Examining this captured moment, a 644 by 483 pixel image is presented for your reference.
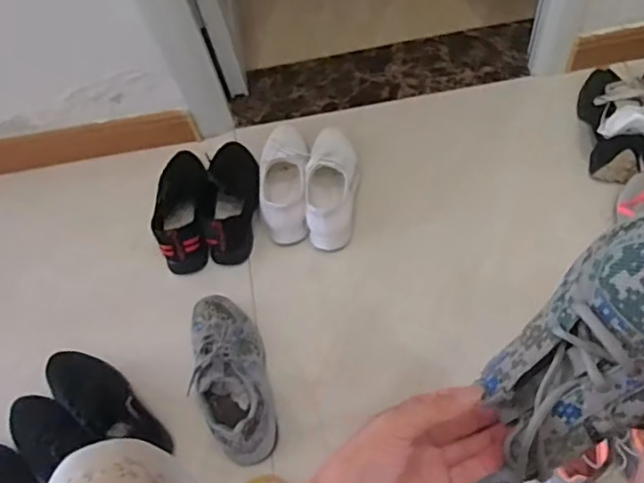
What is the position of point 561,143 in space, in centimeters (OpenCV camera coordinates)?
(46.9, -18.5, 110.7)

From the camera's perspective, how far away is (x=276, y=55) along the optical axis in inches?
52.91

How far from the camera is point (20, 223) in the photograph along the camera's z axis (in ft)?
3.979

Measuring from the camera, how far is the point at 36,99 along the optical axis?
44.12 inches

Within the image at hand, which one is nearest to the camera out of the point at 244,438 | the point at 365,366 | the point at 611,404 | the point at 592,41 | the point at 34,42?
the point at 611,404

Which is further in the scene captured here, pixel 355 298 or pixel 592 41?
pixel 592 41

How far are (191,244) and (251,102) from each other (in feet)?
1.314

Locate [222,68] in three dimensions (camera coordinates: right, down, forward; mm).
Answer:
(-187, -329, 1213)

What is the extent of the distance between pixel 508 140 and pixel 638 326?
0.930 meters

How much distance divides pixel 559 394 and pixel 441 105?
972 millimetres

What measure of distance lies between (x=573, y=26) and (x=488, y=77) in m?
0.186

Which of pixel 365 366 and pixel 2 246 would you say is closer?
pixel 365 366

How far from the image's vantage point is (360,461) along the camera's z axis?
32.2 centimetres

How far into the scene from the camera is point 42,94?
111.7 cm

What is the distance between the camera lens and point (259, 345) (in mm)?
952

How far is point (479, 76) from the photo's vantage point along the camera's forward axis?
1.236 m

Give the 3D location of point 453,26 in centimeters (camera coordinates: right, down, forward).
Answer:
(30.4, -47.2, 134.6)

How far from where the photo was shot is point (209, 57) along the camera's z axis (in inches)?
45.45

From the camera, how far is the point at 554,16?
1.089 m

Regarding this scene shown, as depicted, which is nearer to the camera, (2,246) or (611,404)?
(611,404)

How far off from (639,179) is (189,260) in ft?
2.706

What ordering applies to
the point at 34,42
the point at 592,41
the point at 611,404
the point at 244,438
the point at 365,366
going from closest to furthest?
the point at 611,404
the point at 244,438
the point at 365,366
the point at 34,42
the point at 592,41

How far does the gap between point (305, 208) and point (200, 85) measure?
1.085ft
